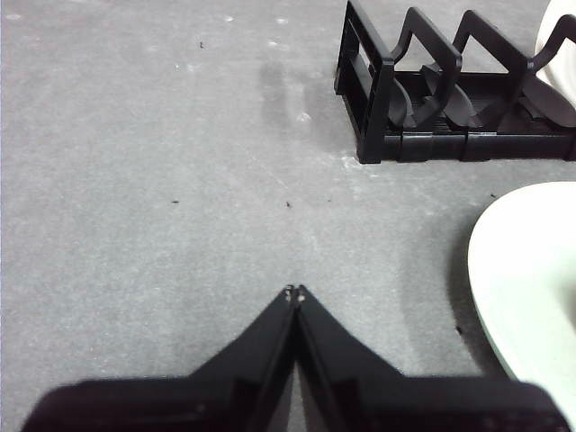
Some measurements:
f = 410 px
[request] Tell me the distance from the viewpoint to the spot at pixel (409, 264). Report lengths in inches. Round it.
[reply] Depth: 10 inches.
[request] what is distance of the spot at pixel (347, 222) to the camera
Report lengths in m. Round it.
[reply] Somewhere near 0.26 metres.
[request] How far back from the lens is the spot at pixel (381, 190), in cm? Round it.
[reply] Roughly 29 centimetres from the viewpoint.
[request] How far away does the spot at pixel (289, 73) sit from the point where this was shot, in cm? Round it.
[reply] Its depth is about 41 centimetres.
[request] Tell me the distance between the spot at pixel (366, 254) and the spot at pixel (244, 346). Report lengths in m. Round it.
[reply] roughly 0.16 metres
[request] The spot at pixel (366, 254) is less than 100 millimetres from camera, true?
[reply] No.
